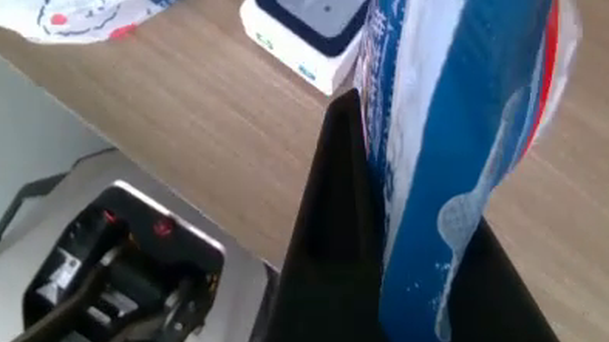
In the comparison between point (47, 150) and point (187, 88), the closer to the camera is point (187, 88).
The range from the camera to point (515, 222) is 16 inches.
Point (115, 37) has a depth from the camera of 17 inches.
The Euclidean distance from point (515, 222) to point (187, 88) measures 12 inches.
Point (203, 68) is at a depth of 17 inches.
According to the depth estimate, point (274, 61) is 17 inches from the camera.
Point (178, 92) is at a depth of 17 inches.
